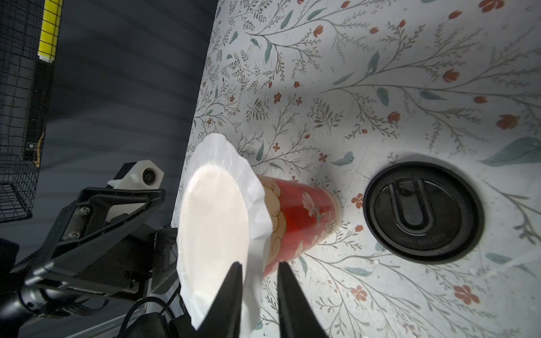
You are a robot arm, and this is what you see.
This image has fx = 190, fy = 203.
Looking at the image, is the black lid situated on the gripper's left or right?
right
Estimate the distance between the camera and the black lid. [millimetres] Digits only.
170
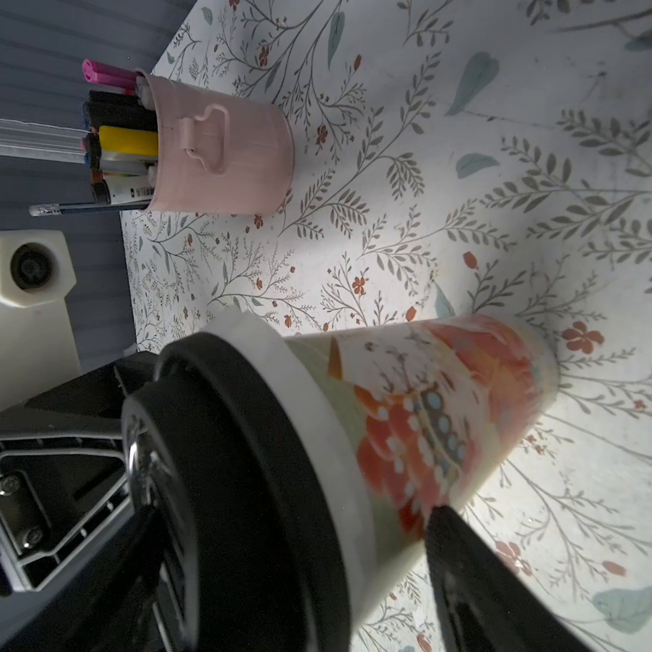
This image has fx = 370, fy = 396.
Looking at the image, is the pink pen holder seen at [225, 137] situated on the gripper's left or right?
left
Estimate the distance between the camera and the pink pen holder seen at [225, 137]. [millimetres] Digits only.
276
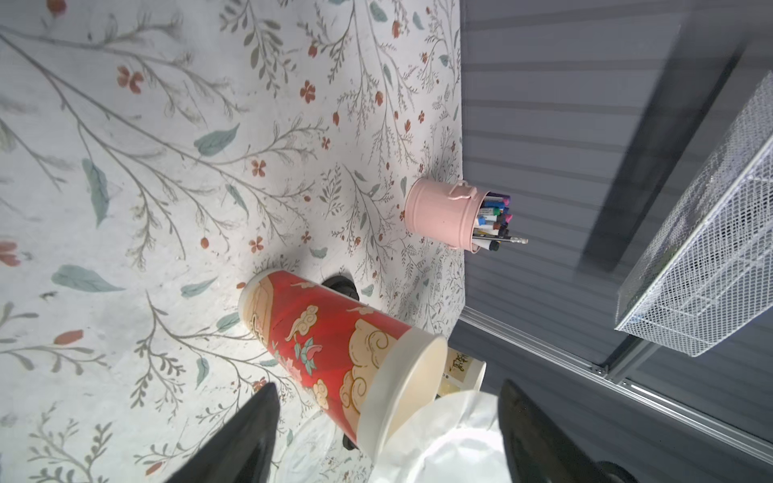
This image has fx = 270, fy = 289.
Looking at the image, is the pink pen holder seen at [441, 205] situated on the gripper's left or right?
right
Estimate the distance between the camera and the pink pen holder. [millimetres] Digits only.
406
